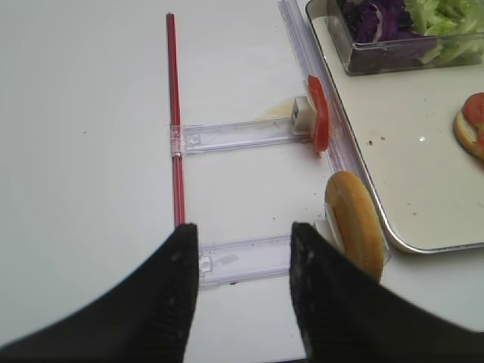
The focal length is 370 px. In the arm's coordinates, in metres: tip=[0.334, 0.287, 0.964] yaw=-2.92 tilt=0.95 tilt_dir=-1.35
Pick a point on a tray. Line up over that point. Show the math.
Tray: at (426, 183)
Where the gripper would land: (242, 343)
Error right in the picture ≈ 0.185 m
Error up in the picture ≈ 0.144 m
Picture right, in the arm's axes = (cos(yaw), sin(yaw)) = (cos(-2.92), sin(-2.92)) = (-0.976, -0.220)
Picture up, in the arm's axes = (-sin(yaw), cos(yaw)) = (0.220, -0.976)
Move = error right * picture right + error up * picture up = 0.185 * (-0.976, -0.220) + 0.144 * (0.220, -0.976) = (-0.149, -0.181) m
Goal = tip + move = (0.334, 0.287) + (-0.149, -0.181) = (0.185, 0.106) m
Distance to move = sqrt((-0.149)^2 + (-0.181)^2) = 0.234 m
Lined up to begin with (within 0.02 m)? 0.234 >= 0.02, so no
